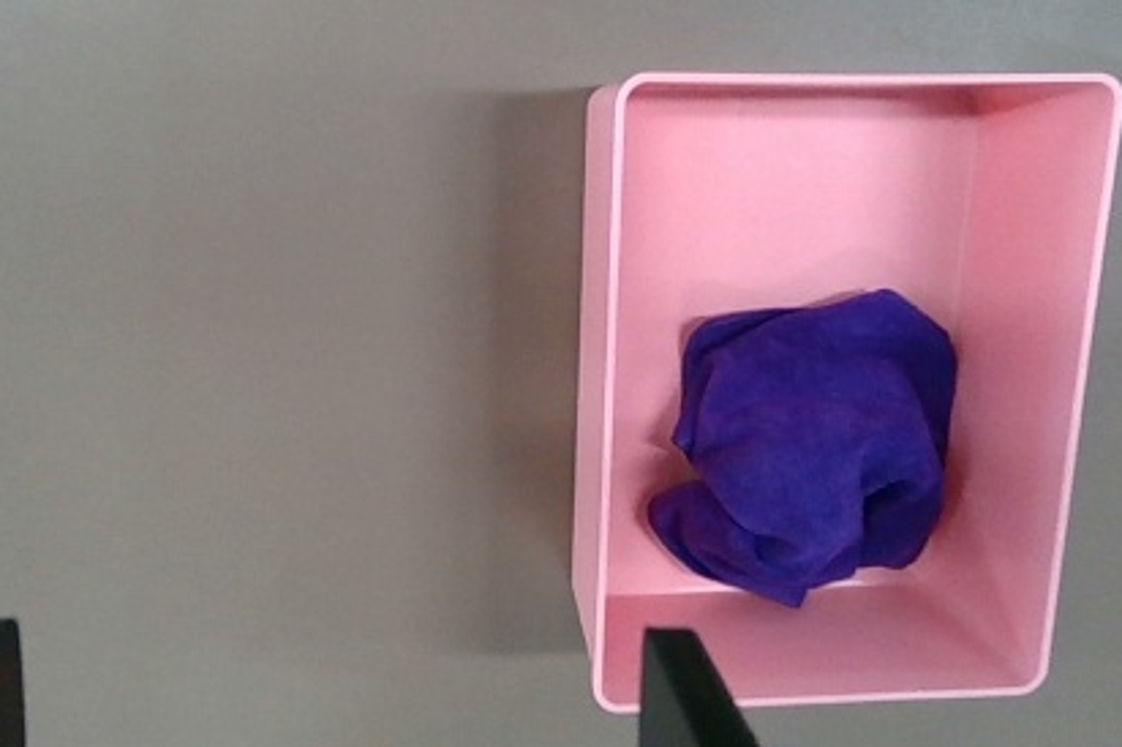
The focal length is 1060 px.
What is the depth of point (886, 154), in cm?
59.1
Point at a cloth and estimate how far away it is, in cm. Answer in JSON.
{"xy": [815, 410], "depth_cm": 57.2}
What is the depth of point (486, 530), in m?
0.622
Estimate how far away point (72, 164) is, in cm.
56.4
